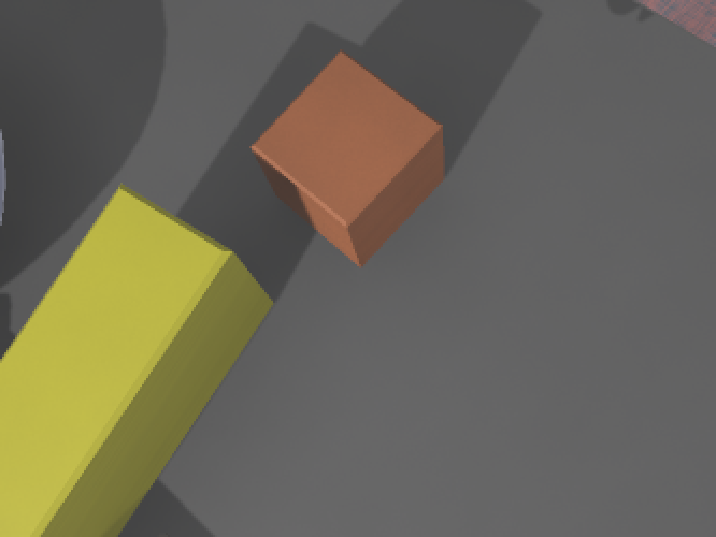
Q1. For this image, determine the depth of pixel (x=138, y=224). A rough figure will do.
A1. 0.19 meters

Q2. Range to the block at (x=351, y=157)? A rough figure will do.
A2. 0.21 meters

Q3. Pixel (x=179, y=16): more than 0.54 meters from the lens or not?
A3. Nope

Q4. which of pixel (x=680, y=241) and pixel (x=145, y=265) does the camera see from farther away
A4. Pixel (x=680, y=241)

Q5. How distant is pixel (x=138, y=224) from the block at (x=351, y=157)? A rough figure will do.
A5. 0.06 meters

Q6. Distance from pixel (x=553, y=327) to pixel (x=643, y=531)? A rough figure will do.
A6. 0.06 meters

Q7. What depth does the camera see pixel (x=643, y=531) at? A rough figure will do.
A7. 0.21 meters

